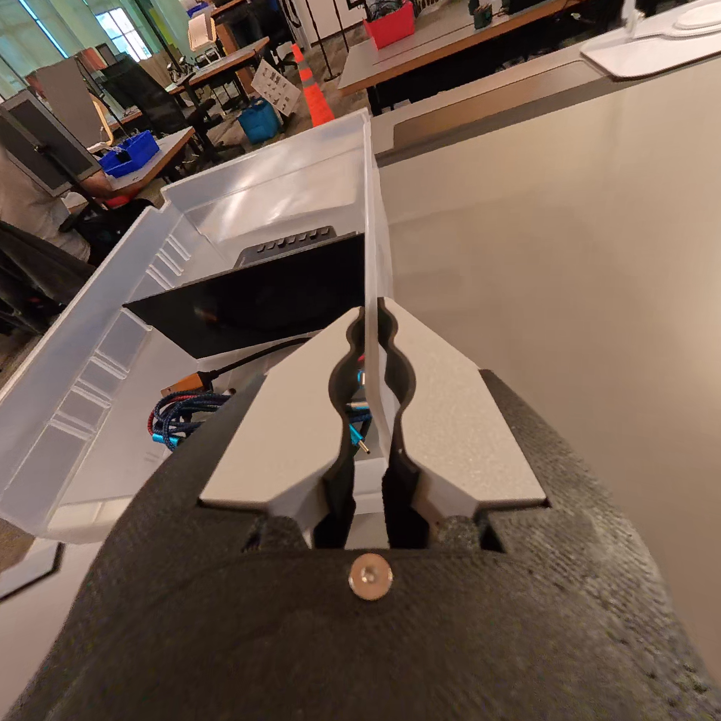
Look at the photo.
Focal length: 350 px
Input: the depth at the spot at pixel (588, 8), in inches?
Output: Looks like 45.8 inches.
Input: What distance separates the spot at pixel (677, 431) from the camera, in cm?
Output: 16.2 centimetres.
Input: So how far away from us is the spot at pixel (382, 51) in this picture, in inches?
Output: The spot at pixel (382, 51) sits about 60.0 inches away.
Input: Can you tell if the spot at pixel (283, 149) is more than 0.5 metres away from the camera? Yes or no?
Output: no
